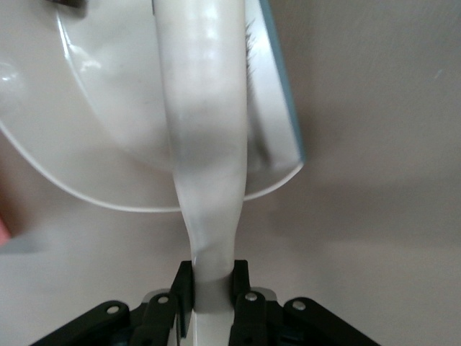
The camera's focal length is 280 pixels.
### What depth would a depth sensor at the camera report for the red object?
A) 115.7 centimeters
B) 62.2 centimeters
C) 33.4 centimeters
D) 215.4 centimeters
C

